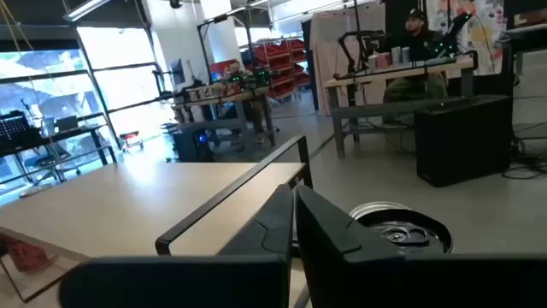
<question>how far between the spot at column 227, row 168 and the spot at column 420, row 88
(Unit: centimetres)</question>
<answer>283 cm</answer>
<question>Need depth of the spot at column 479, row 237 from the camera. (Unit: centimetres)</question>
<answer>151 cm</answer>
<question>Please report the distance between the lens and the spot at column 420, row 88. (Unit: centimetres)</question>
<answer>266 cm</answer>
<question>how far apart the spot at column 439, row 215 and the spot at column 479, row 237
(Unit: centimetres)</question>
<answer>27 cm</answer>
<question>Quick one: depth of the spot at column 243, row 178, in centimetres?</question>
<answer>27 cm</answer>
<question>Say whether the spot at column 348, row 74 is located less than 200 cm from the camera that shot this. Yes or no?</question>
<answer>No</answer>
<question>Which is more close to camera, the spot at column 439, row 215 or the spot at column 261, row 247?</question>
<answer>The spot at column 261, row 247</answer>
